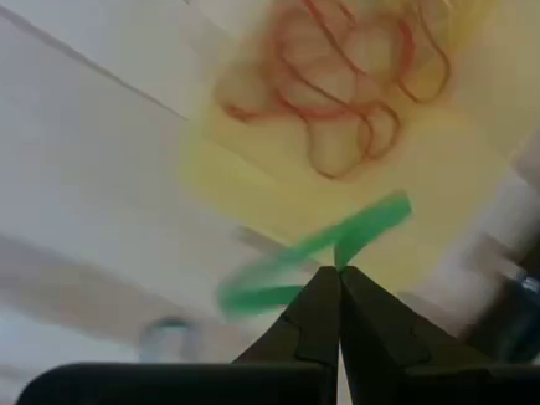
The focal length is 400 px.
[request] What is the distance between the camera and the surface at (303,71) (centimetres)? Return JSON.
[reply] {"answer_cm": 20.2}
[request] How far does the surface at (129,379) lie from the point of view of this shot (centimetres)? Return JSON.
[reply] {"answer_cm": 3.6}
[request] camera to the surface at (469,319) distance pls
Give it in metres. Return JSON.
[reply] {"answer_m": 0.312}
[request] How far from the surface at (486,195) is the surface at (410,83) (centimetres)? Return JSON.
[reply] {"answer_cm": 10.4}
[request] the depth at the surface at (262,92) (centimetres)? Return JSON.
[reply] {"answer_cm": 20.2}
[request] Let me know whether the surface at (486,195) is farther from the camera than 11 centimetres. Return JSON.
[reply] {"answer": true}
